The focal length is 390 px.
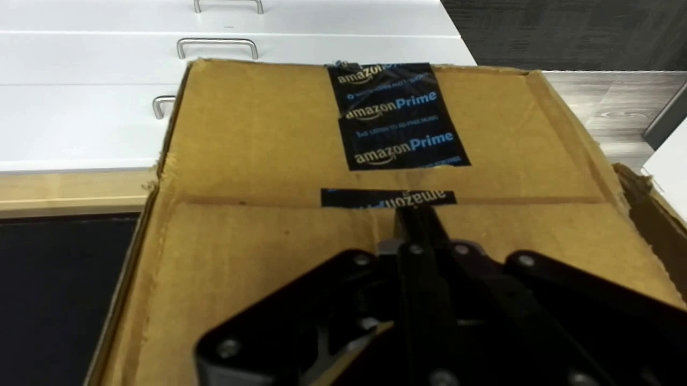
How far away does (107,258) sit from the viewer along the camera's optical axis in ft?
1.101

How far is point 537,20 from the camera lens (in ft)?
4.065

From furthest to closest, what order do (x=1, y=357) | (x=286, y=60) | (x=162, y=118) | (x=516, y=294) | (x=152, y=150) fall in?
(x=286, y=60) > (x=162, y=118) > (x=152, y=150) > (x=1, y=357) > (x=516, y=294)

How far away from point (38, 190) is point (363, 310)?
40.6 cm

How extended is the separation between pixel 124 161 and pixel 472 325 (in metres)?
0.427

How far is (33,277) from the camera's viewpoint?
321 millimetres

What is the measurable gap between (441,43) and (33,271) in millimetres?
609

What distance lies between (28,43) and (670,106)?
2023mm

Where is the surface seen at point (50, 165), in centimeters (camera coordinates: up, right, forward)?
(3.0, -30.9, 41.3)

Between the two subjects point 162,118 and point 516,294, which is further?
point 162,118

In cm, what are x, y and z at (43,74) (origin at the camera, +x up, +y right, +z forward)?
(15.9, -40.0, 52.1)

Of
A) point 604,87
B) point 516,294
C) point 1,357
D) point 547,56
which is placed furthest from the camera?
point 604,87

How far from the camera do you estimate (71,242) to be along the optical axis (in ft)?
1.132

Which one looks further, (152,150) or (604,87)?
(604,87)

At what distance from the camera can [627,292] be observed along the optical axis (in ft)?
0.348

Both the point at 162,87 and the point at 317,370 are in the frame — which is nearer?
the point at 317,370

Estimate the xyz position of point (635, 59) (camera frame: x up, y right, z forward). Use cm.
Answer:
(47.6, 102.2, 138.9)

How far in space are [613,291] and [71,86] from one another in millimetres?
606

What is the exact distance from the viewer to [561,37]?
129.4 cm

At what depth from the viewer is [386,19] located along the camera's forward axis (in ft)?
2.265

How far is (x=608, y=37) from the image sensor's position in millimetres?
1311

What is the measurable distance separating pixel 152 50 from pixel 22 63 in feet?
0.541

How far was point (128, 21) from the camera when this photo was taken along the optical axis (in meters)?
0.632
